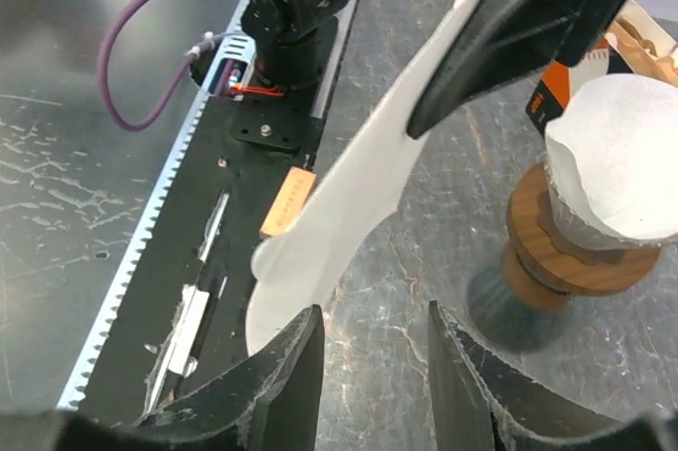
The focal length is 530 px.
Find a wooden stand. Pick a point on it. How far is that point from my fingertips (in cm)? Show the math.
Where the fingertips would meet: at (375, 317), depth: about 15.0 cm
Wooden stand: at (553, 271), depth: about 31.8 cm
Forward = object depth - fingertip depth = 31.8 - 15.0 = 16.8 cm
Right of the fingertips: about 10.6 cm
Down from the fingertips: about -0.9 cm
Total distance = sqrt(forward^2 + right^2 + down^2) = sqrt(16.8^2 + 10.6^2 + (-0.9)^2) = 19.9 cm
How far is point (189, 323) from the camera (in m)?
0.421
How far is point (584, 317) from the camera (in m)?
0.463
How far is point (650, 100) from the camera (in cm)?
29.8
